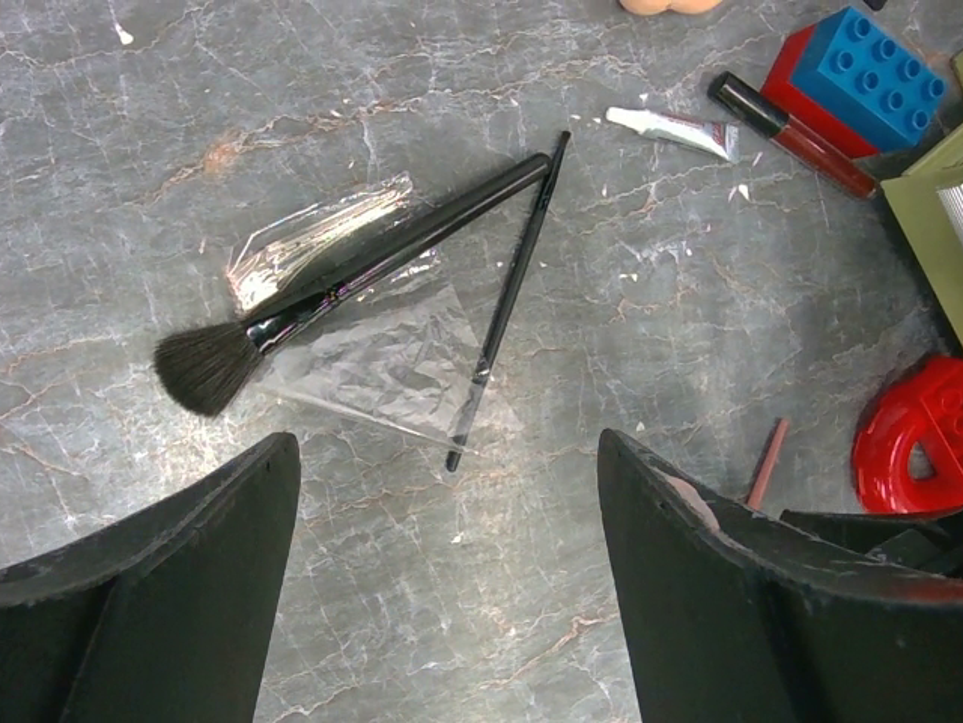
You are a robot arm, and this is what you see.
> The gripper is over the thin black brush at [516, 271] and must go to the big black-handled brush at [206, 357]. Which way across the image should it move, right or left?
left
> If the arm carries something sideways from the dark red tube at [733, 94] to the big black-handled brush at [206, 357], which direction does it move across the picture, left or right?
left
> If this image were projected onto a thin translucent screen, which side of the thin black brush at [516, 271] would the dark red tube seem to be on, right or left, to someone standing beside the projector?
right
